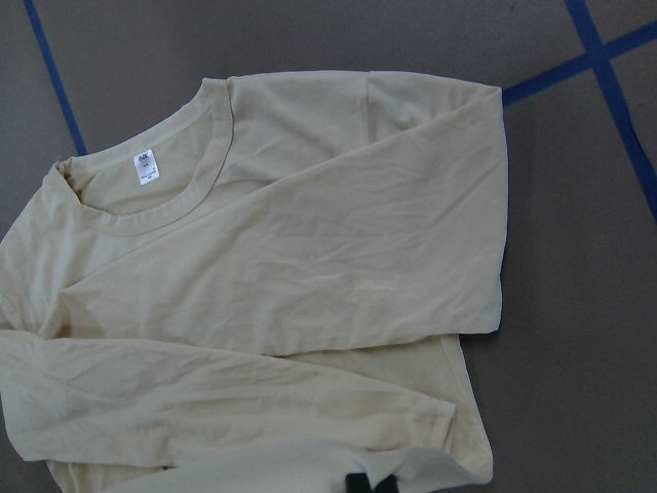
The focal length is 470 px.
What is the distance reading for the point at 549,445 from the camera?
31.6 cm

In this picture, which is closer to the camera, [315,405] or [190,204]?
[315,405]

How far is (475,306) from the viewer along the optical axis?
31.6 cm

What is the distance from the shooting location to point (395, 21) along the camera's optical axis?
332mm

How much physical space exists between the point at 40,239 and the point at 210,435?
240 millimetres

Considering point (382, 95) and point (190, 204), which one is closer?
point (382, 95)

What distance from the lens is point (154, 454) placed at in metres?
0.407

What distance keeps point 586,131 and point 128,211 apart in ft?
1.165

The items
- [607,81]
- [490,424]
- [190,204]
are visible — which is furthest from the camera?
[190,204]

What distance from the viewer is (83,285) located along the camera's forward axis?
16.71 inches

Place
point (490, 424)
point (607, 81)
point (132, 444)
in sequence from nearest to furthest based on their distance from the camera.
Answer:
point (607, 81)
point (490, 424)
point (132, 444)

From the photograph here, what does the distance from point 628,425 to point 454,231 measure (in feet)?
0.540

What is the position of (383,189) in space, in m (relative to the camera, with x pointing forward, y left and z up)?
(0.339, -0.038, 0.040)

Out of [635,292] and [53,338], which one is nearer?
[635,292]

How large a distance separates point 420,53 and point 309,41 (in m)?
0.083

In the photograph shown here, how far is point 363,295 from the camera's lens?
34.8cm

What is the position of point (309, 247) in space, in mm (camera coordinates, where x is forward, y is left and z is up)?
(359, 15, -2)

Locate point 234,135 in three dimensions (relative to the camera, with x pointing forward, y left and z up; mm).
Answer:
(373, 75, 86)

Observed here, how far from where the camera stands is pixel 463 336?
331 mm

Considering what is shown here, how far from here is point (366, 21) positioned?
1.108 feet

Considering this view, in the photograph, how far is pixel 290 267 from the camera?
0.364 meters

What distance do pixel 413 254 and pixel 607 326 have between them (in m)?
0.131

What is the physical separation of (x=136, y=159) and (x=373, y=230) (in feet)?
0.705
